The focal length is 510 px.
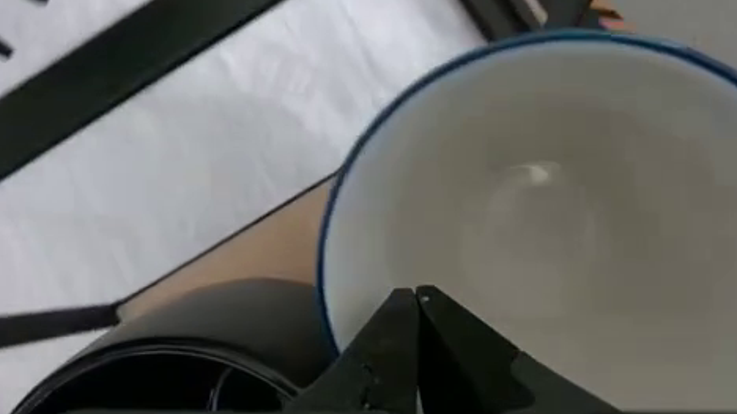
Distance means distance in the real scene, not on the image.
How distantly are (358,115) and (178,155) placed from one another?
9.4cm

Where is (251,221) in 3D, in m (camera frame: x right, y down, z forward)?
(-0.058, 0.007, 0.252)

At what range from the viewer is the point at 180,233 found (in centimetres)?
25.5

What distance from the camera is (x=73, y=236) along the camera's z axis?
261mm

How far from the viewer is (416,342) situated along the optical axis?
0.079 m

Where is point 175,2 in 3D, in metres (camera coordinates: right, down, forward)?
(-0.102, -0.108, 0.268)

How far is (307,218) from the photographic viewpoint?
0.200 meters

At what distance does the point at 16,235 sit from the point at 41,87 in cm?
8.1

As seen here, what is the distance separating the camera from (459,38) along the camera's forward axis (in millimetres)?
249

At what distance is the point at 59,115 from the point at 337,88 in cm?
15.1

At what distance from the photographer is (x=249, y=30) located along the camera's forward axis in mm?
262

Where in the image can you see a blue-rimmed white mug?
(596, 233)

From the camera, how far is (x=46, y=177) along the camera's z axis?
0.266m

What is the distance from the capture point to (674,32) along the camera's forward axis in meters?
0.242

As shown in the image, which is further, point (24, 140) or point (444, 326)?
point (24, 140)

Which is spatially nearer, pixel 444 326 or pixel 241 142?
pixel 444 326

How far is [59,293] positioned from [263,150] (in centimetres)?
13.1
